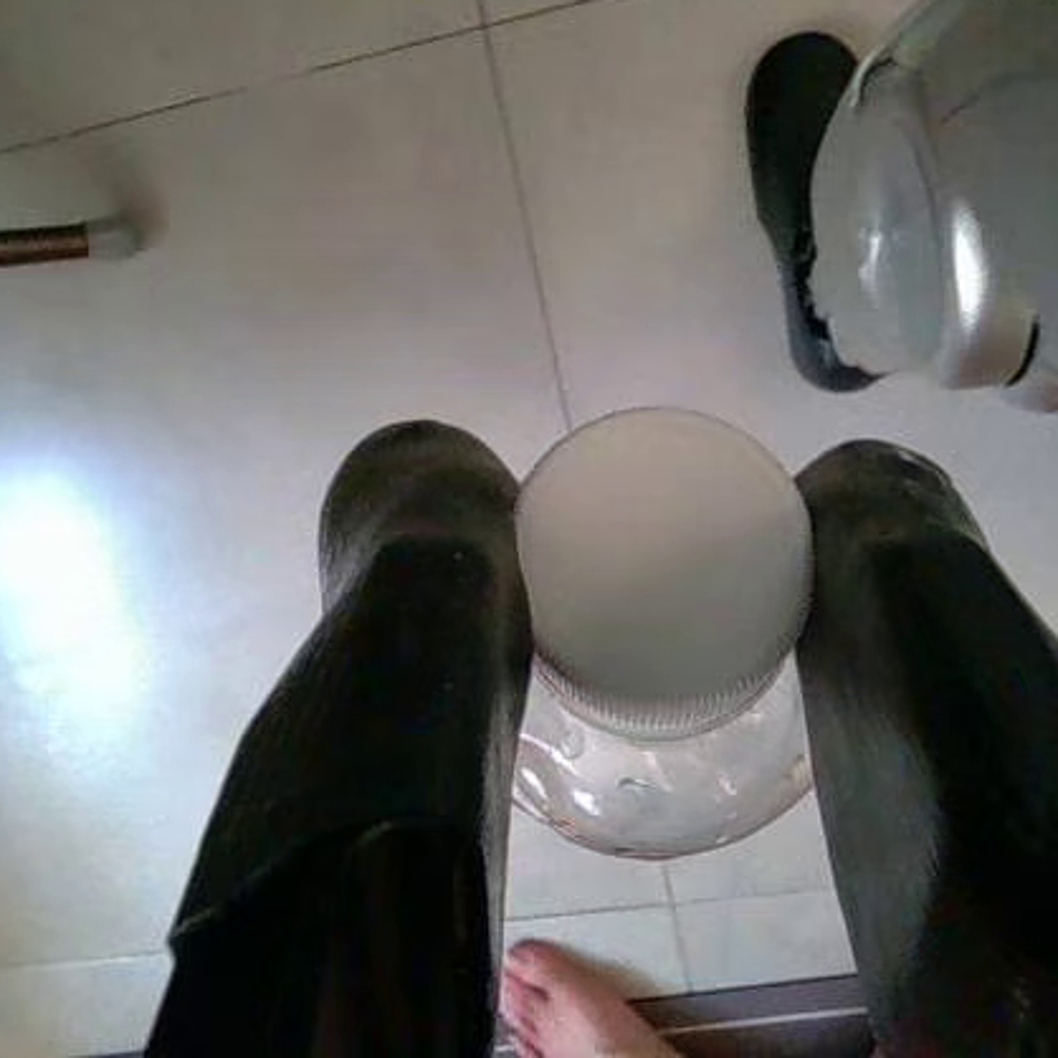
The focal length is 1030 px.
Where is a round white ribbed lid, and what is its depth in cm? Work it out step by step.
Position in the image: (666, 565)
Edge pixels: (663, 411), (663, 735)
Apparent size = 735 − 411 = 324 px
Physical size ≈ 2.8 cm
Distance from the camera = focal length × physical size ÷ apparent size = 1030 × 2.8 ÷ 324 = 8.9 cm
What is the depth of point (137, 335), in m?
0.669
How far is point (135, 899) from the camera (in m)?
0.805
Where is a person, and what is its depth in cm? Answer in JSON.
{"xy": [575, 1011], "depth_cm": 71.8}
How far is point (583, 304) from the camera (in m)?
0.620
